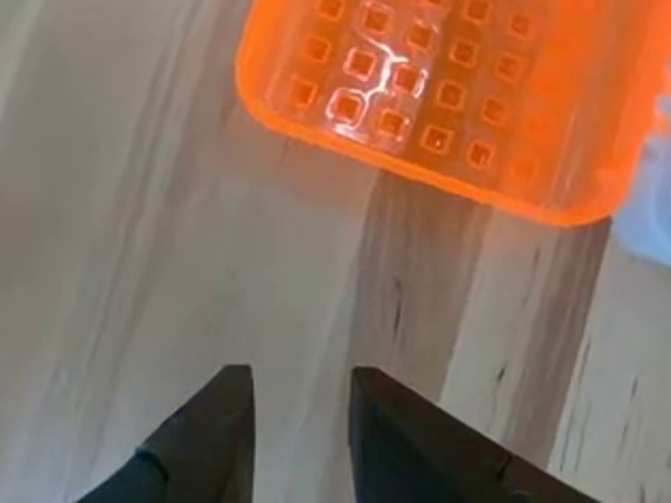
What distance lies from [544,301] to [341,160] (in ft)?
0.295

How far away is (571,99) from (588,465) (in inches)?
5.28

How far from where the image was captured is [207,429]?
0.258ft

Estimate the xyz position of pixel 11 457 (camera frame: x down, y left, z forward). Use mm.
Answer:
(71, 112, 225)

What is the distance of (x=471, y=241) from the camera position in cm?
25.9

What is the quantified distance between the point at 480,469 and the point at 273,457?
179 mm

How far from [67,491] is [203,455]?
18.5 centimetres

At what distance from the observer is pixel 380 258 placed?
0.831 feet

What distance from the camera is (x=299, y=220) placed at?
9.86 inches

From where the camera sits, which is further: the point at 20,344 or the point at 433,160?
the point at 433,160

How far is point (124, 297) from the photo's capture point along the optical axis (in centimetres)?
23.8

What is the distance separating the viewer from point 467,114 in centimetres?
26.1

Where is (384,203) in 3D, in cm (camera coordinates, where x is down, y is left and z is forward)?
(-1.7, -1.7, 25.6)

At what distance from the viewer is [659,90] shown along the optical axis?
23.1 cm

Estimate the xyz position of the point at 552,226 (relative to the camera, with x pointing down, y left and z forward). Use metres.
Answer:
(-0.009, -0.078, 0.265)

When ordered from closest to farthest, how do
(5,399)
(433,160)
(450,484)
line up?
(450,484) < (5,399) < (433,160)

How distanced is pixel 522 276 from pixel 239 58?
0.419ft

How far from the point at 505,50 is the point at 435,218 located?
0.068m

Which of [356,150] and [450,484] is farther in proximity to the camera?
[356,150]

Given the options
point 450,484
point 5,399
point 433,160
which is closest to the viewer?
point 450,484

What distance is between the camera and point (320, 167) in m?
0.254

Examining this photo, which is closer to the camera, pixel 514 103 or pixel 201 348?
pixel 201 348

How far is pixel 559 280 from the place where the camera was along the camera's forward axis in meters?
0.263
